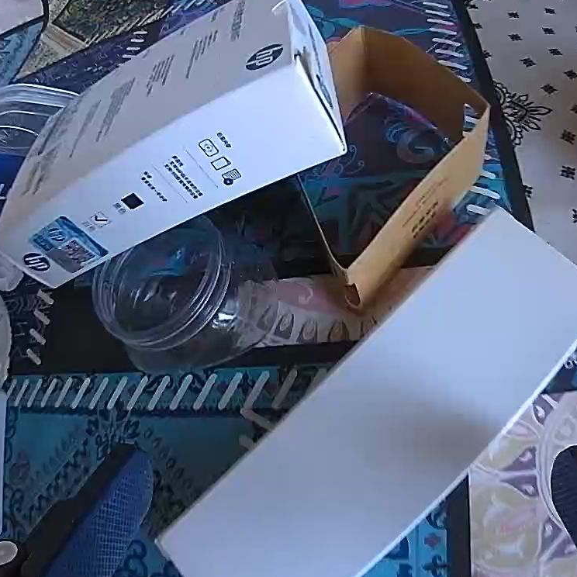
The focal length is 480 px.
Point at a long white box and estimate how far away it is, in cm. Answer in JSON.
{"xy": [374, 447], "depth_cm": 13.0}
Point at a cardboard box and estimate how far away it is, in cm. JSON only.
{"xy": [228, 104], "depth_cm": 9.9}
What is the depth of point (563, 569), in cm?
12.1
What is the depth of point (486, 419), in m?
0.127
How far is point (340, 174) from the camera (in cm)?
18.7
